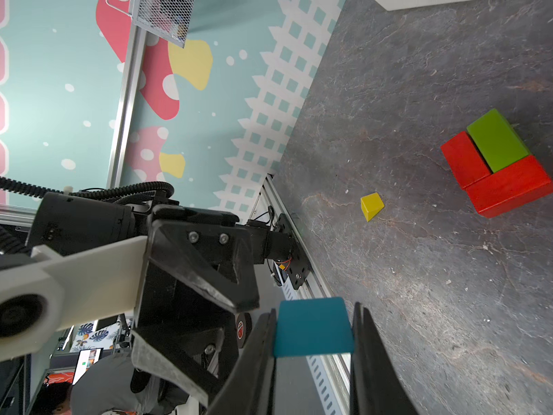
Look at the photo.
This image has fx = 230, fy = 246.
(1) what is distance of the blue block seen at (314, 330) to the camera
1. 8.8 cm
2. 6.0 cm
3. 4.1 cm
Solution: 1
(2) Tell me how far it is between the blue block seen at (314, 330) and the green bar seen at (503, 149).
1. 36.5 cm
2. 18.6 cm
3. 13.3 cm
4. 26.1 cm
Solution: 4
(3) From where this photo was taken, how far away is the red bar seen at (521, 183)?
1. 21.4 cm
2. 33.2 cm
3. 79.3 cm
4. 51.3 cm
Solution: 1
(4) distance from camera to the green bar seen at (503, 149)?
1. 23.2 cm
2. 34.8 cm
Solution: 1
(5) Please estimate the real-world length of the green bar seen at (503, 149), taking its longest visible dimension.
1. 5.8 cm
2. 11.9 cm
3. 24.6 cm
4. 2.8 cm
Solution: 1
